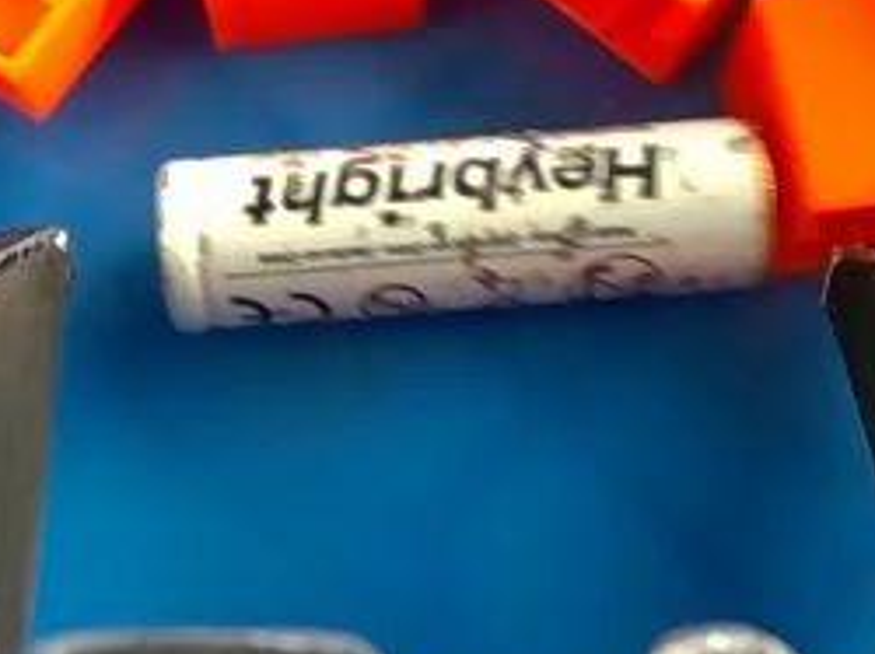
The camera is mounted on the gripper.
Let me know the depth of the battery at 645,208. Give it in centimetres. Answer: 11.0cm
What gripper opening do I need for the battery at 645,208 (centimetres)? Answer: 1.4cm
